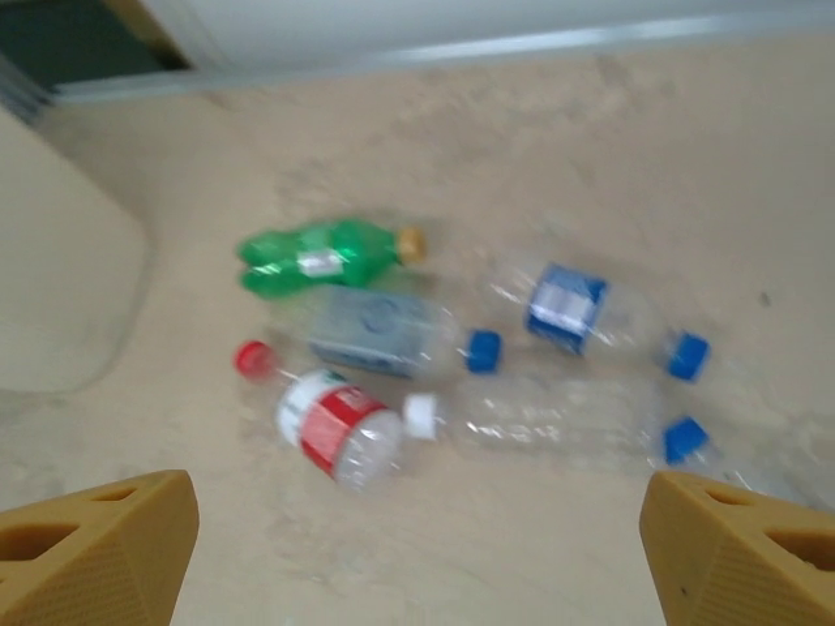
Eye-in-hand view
A hand sweeping in sideways from the right side of the frame would come level with which one first, the red-and-white label @ x=338, y=424 or the blue cap @ x=484, y=351?
the blue cap
A point further along the ray from the blue cap @ x=484, y=351 past the red-and-white label @ x=338, y=424 lies on which side of the red-and-white label @ x=338, y=424, left or right?
left
